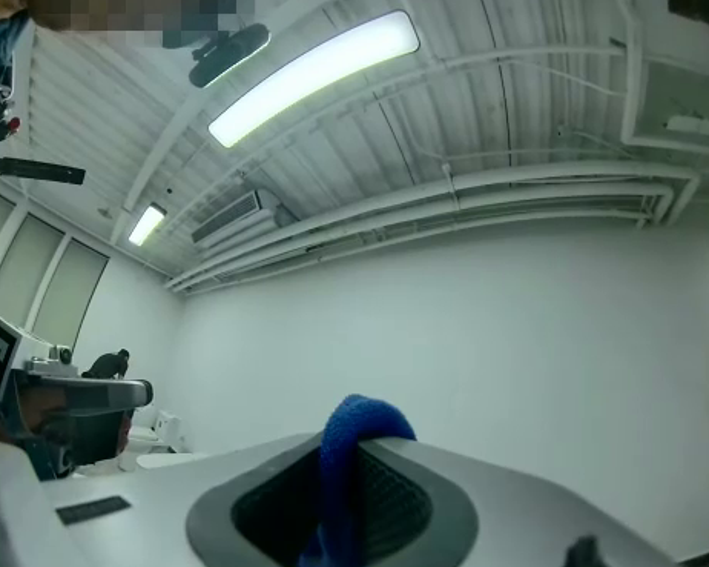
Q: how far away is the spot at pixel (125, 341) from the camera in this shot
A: Approximately 248.7 centimetres.
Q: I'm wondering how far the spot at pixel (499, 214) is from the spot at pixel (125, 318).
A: Approximately 473.4 centimetres.
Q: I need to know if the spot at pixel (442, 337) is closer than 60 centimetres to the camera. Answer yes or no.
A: No.
